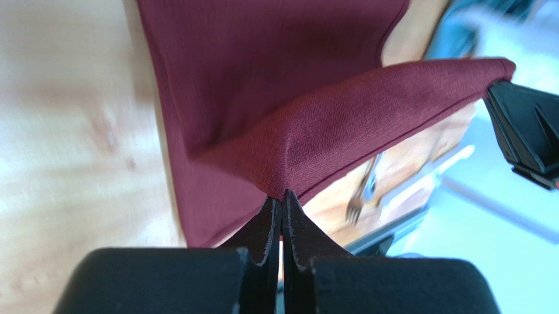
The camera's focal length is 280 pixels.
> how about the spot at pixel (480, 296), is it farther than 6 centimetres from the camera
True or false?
False
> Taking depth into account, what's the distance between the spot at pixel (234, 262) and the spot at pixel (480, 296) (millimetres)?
Around 27 millimetres.
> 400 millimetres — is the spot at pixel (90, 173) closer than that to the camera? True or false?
True
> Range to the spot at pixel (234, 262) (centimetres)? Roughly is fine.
I'd say 3 centimetres.
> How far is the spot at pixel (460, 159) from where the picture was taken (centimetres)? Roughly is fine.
73 centimetres or so.
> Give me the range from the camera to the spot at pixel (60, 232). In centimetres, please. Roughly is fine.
Depth: 20 centimetres.
